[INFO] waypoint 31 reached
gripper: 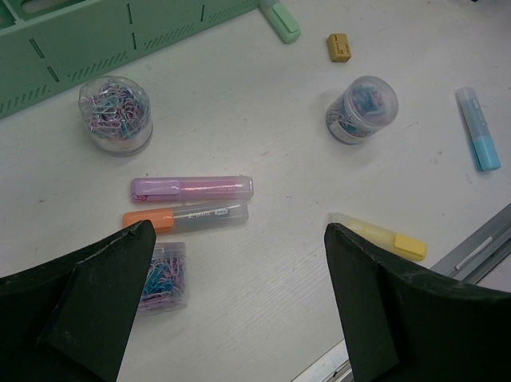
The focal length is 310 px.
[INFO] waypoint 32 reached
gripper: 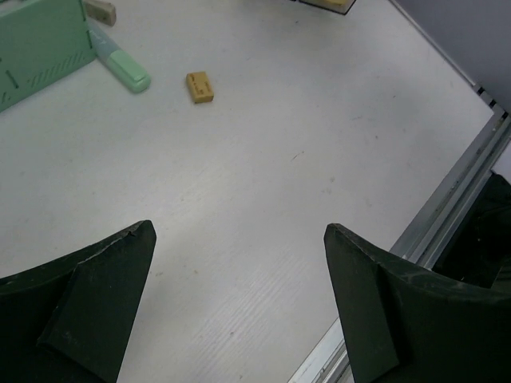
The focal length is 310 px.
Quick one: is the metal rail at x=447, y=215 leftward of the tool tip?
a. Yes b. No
b.
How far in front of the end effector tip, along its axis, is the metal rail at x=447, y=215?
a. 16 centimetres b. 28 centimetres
a.
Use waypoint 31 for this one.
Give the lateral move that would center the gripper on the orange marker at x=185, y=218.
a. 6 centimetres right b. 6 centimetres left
b.
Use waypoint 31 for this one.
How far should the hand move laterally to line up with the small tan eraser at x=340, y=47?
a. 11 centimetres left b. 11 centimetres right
b.
